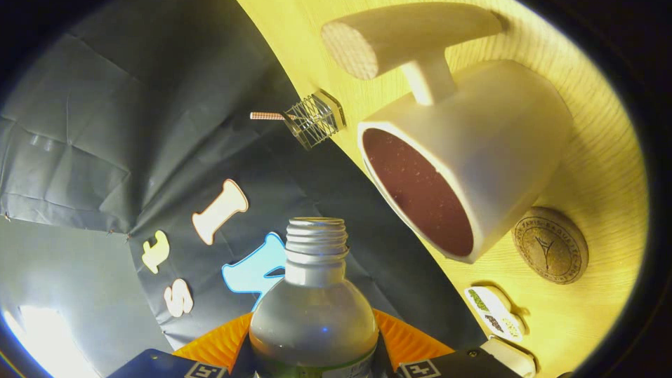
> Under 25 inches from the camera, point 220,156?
no
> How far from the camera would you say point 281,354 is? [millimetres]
Depth: 70 millimetres.
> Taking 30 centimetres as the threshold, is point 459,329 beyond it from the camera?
yes
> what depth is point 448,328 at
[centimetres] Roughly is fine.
It's 46 centimetres away.
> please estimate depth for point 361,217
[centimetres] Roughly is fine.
About 64 centimetres from the camera.
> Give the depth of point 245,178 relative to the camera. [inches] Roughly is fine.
It's 32 inches away.
